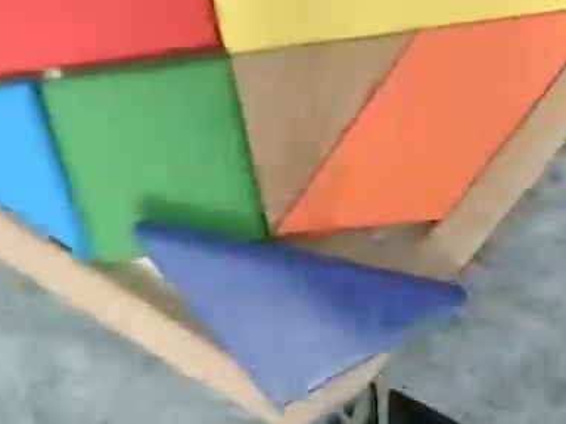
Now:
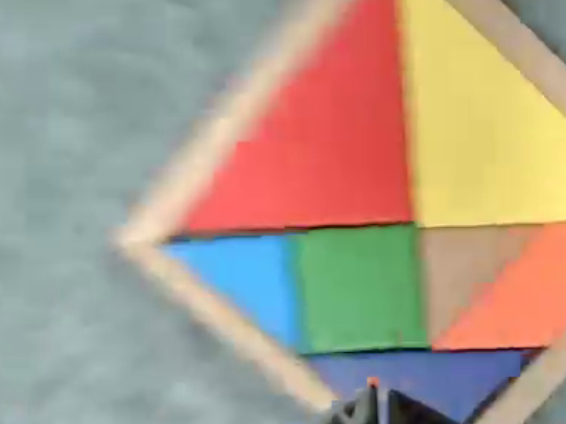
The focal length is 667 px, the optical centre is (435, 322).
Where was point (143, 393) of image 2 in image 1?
out of view
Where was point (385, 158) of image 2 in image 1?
out of view
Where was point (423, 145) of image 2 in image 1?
out of view
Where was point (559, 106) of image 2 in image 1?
out of view
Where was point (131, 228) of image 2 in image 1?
out of view
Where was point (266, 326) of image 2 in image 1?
[30, 221]
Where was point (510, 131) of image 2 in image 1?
out of view
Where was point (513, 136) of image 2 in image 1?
out of view
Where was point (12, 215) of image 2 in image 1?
out of view
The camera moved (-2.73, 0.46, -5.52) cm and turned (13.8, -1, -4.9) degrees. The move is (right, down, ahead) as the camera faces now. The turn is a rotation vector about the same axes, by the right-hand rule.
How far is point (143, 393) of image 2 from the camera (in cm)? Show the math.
Same point in image 1: out of view, so can't triangulate
Depth ≈ 19.8 cm
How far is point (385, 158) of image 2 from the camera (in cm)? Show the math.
Same point in image 1: out of view, so can't triangulate
Depth ≈ 17.6 cm
